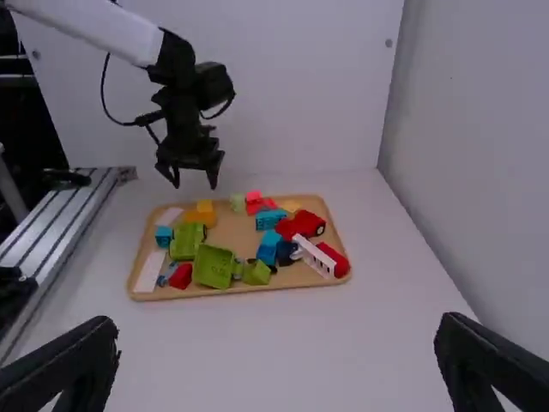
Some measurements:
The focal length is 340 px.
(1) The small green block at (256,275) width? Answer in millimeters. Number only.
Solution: 44
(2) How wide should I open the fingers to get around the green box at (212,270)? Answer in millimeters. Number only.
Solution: 64
